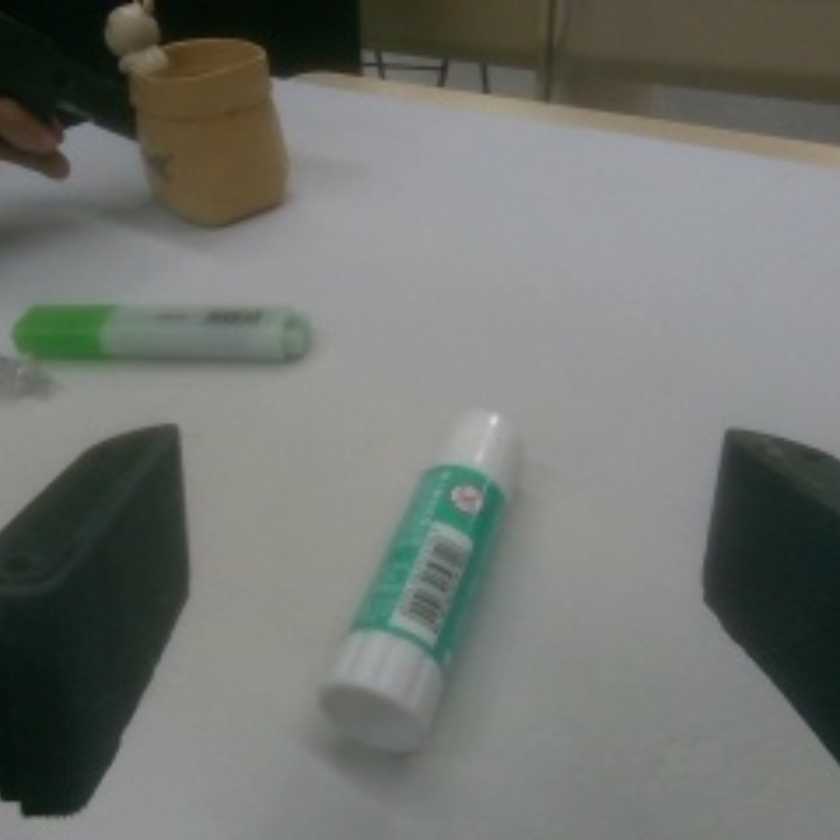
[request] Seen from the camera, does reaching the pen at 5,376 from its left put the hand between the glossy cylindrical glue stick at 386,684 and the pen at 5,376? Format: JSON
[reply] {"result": "no"}
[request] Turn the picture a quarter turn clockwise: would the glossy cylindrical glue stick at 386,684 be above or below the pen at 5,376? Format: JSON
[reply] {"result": "below"}
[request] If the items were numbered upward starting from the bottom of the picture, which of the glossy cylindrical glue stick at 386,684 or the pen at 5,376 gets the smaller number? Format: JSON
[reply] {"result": "the glossy cylindrical glue stick"}
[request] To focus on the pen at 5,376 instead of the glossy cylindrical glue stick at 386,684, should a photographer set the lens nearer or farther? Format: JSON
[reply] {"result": "farther"}
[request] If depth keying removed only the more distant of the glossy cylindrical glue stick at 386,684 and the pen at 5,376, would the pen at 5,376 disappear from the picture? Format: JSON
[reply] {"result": "yes"}
